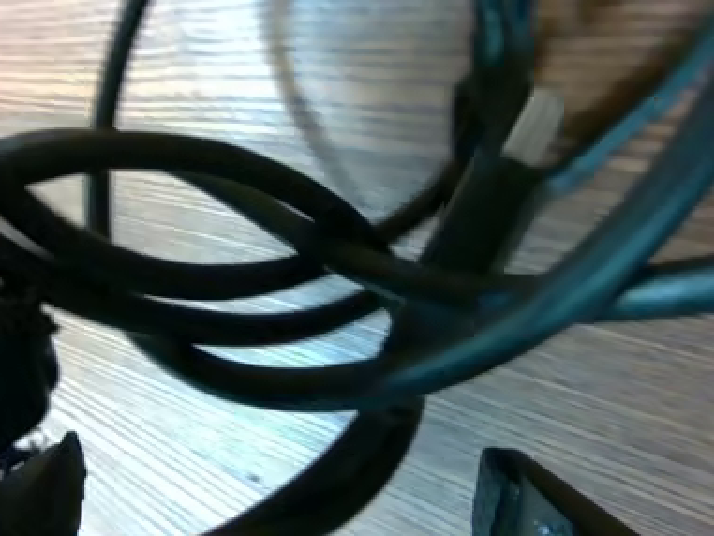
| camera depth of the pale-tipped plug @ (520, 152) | 11.1 centimeters |
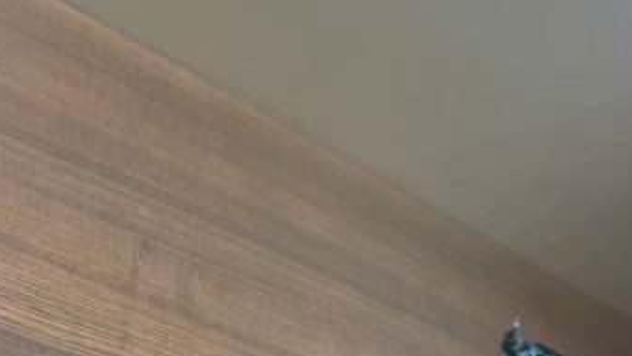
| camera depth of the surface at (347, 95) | 66.2 centimeters |
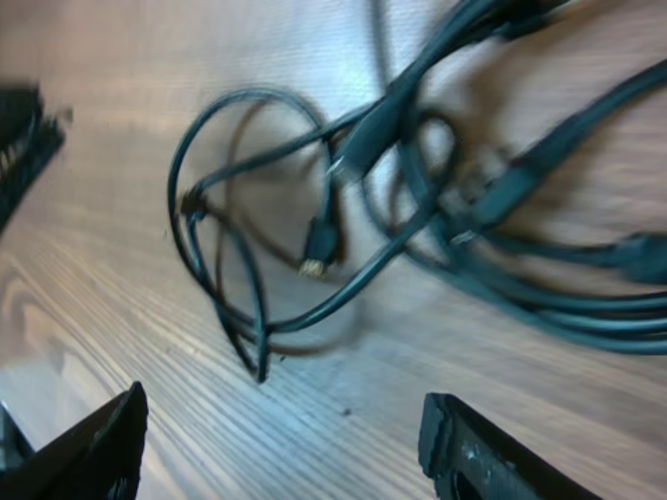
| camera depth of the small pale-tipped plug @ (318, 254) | 22.1 centimeters |
